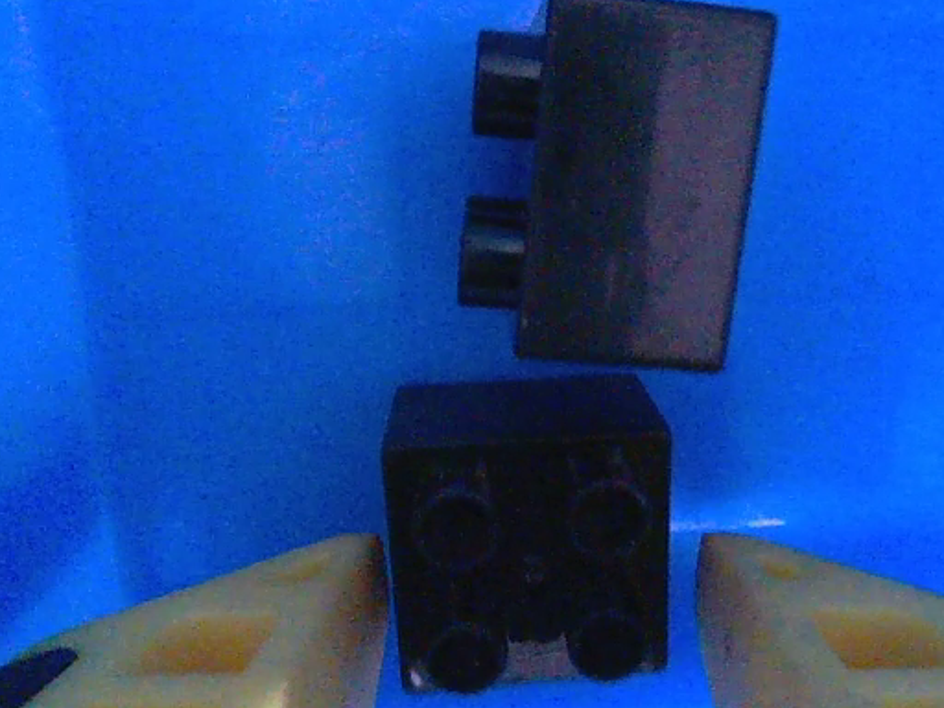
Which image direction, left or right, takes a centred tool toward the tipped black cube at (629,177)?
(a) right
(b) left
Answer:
a
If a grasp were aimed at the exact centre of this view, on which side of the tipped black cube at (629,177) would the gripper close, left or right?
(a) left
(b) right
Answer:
a
